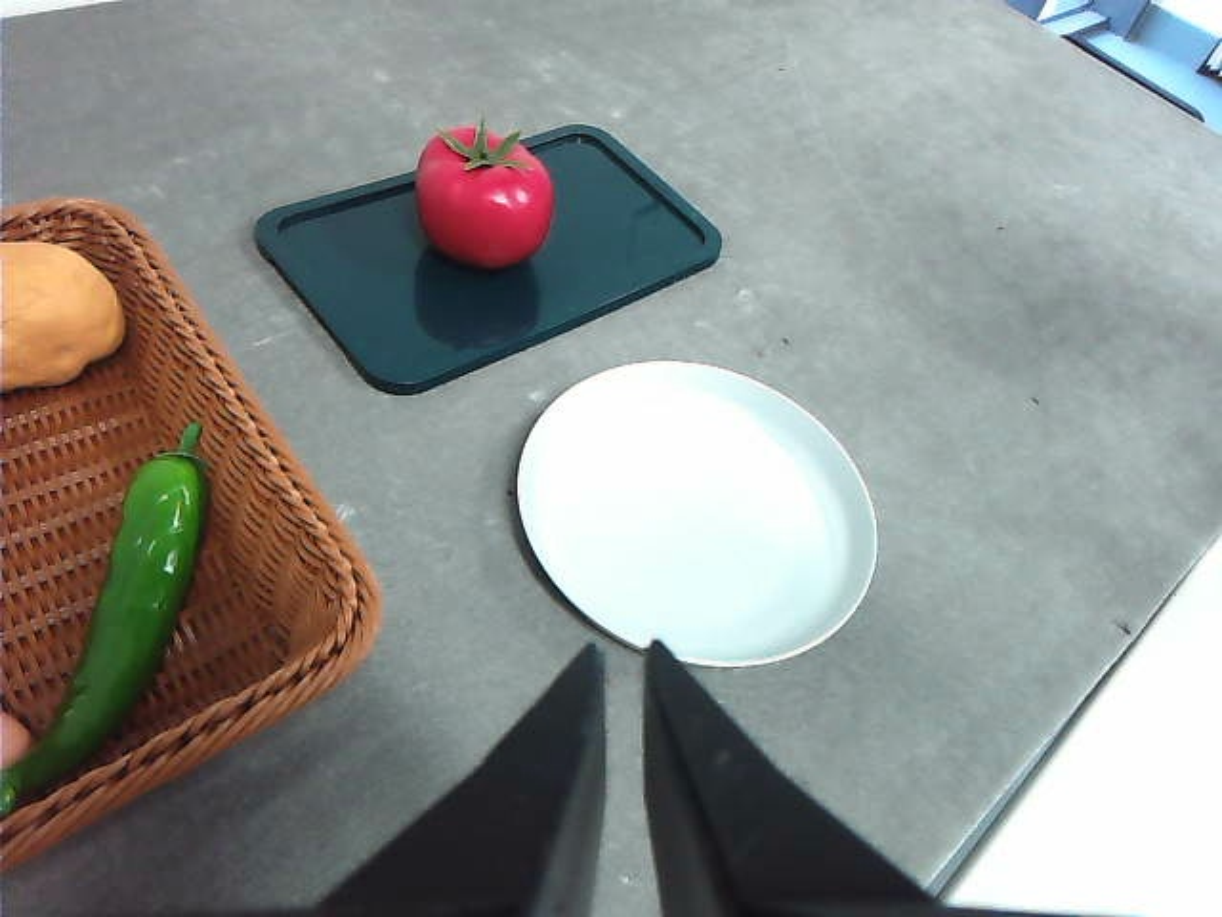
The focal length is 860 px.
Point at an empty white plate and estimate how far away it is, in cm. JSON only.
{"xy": [695, 509], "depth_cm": 45.7}
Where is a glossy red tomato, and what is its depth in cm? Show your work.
Location: (484, 193)
Edge pixels: (484, 127), (484, 268)
Size in the image = 268 - 127 = 141 px
Real size ≈ 8.2 cm
Depth = focal length · real size / size in the image = 860 · 8.2 / 141 = 50.0 cm
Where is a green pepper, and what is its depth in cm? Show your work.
Location: (132, 595)
Edge pixels: (47, 787), (200, 456)
Size in the image = √((200 - 47)² + (787 - 456)²) = 365 px
Real size ≈ 14.2 cm
Depth = focal length · real size / size in the image = 860 · 14.2 / 365 = 33.5 cm
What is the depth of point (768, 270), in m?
0.601
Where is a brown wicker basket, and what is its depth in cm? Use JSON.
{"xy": [287, 575], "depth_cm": 35.5}
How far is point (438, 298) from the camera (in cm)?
51.8
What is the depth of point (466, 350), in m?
0.496
